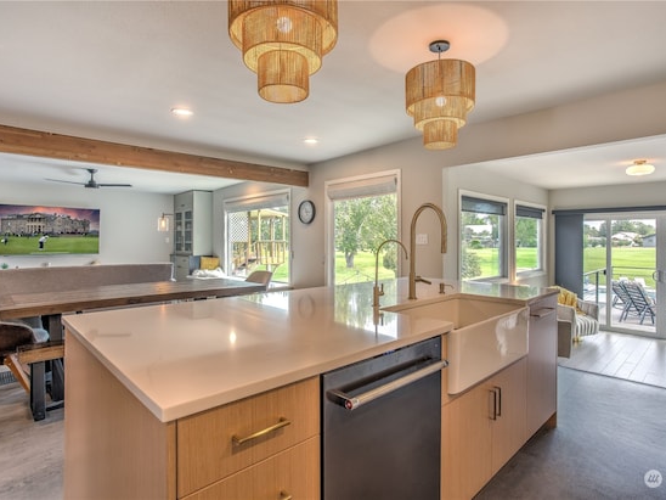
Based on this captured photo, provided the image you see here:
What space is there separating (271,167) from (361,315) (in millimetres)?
3810

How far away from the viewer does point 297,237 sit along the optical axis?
18.3 ft

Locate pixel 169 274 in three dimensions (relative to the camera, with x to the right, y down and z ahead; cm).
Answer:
(-242, 36, 555)

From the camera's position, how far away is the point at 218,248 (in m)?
7.66

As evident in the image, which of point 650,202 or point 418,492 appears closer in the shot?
point 418,492

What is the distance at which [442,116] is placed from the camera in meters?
1.97

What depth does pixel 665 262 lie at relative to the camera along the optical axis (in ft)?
16.7

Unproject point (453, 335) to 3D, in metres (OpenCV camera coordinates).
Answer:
(0.44, 0.31, 1.32)

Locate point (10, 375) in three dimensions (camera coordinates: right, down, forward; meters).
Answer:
(-2.92, 1.13, 3.42)

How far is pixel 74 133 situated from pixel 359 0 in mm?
3103

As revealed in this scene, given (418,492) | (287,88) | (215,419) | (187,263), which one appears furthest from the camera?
(187,263)

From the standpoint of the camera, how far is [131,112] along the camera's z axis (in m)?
3.12

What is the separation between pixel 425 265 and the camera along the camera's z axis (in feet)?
13.0

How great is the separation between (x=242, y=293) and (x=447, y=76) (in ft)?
8.75

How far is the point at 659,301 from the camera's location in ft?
16.8

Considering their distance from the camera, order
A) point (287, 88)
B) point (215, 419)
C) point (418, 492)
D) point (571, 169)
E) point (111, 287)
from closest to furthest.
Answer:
point (215, 419), point (418, 492), point (287, 88), point (111, 287), point (571, 169)

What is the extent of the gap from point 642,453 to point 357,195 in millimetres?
3480

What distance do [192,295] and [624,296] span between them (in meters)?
6.05

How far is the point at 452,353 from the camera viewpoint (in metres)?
1.32

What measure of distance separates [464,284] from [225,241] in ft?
18.8

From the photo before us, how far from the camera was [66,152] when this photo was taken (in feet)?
11.4

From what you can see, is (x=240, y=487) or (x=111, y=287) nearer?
(x=240, y=487)
